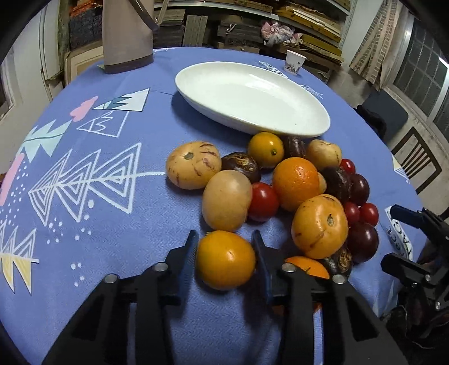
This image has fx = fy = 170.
> Say which is nearer to the lens: the blue tablecloth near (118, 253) or the large white oval plate. Answer in JSON.
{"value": "blue tablecloth"}
> How far do you reckon the blue tablecloth is from the orange near (297, 183)? Use centimeters. Answer in JSON.
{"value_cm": 15}
> Using depth, how far is the small orange-yellow citrus fruit near (225, 259) from the speckled yellow melon-like fruit near (193, 165)? Use centimeters. Answer in JSON.
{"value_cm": 7}
> How wide should I open the fingers to get around the speckled yellow melon-like fruit near (193, 165)? Use centimeters. Answer in JSON.
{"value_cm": 5}
> I want to know how far the smooth tan fruit near (227, 204) is from the camera. Use centimeters. Answer in JSON.
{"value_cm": 11}
> Out of the speckled yellow melon-like fruit near (193, 165) and the small orange-yellow citrus fruit near (225, 259), which one is the farther away? Answer in JSON.
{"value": "speckled yellow melon-like fruit"}
